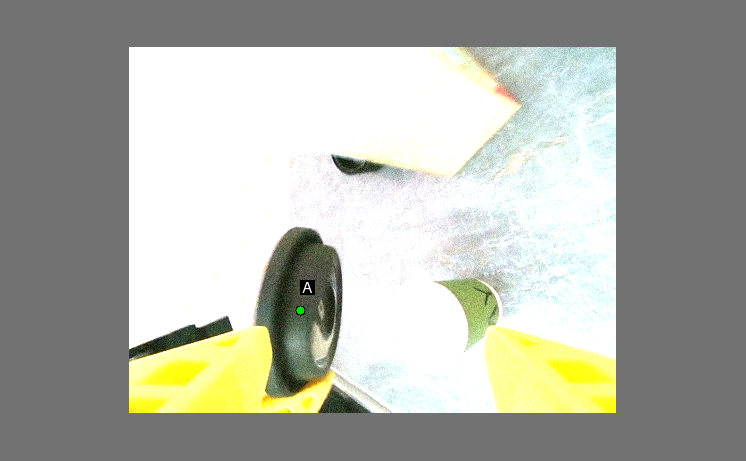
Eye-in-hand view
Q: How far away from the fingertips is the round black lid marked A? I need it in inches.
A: 2.0
